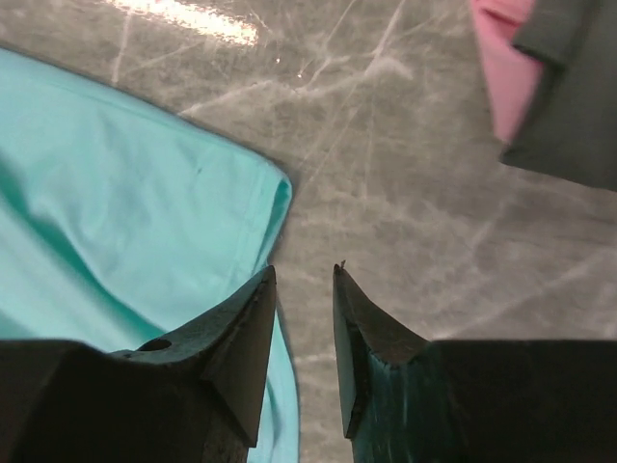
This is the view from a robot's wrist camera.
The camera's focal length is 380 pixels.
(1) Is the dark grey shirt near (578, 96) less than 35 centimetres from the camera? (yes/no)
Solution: Yes
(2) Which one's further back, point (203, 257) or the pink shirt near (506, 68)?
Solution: Point (203, 257)
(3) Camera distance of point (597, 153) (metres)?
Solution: 0.15 metres
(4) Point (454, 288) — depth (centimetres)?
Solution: 24 centimetres
